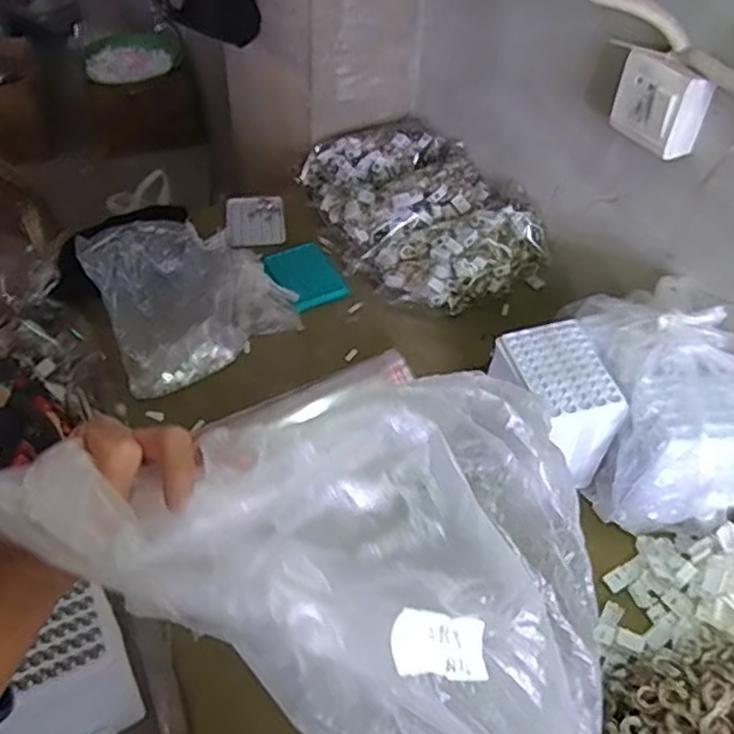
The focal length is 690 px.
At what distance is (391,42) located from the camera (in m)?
1.098

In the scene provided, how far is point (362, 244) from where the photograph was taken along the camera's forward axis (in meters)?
1.029

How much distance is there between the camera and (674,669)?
58.4 cm

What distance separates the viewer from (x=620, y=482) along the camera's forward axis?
2.287 feet

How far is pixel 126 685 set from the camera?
0.620 metres

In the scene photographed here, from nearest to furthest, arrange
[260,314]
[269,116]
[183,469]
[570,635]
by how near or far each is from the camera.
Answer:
[183,469] < [570,635] < [260,314] < [269,116]

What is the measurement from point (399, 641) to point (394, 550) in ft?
0.174

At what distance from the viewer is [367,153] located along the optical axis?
3.661 ft

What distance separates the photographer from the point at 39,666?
572mm

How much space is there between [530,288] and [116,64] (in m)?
2.019

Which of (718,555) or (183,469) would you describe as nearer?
(183,469)

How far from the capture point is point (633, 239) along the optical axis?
0.850m

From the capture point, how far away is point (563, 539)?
0.454 metres

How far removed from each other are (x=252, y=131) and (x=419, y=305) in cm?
60.6

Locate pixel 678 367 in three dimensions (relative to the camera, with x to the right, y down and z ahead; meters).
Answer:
(0.309, 0.000, 0.682)

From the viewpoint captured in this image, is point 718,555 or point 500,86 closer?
point 718,555

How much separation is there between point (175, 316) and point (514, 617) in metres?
0.608

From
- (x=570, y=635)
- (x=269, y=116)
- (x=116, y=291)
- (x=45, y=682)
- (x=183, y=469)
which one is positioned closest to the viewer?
(x=183, y=469)

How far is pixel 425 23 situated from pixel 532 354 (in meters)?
0.656

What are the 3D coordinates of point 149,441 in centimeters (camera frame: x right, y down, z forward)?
(-11.5, 4.0, 36.4)

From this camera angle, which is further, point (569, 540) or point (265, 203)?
point (265, 203)

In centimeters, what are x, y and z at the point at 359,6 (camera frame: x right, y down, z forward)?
(-1.1, -54.5, 103.8)

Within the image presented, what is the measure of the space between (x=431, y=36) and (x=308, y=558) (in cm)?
100.3
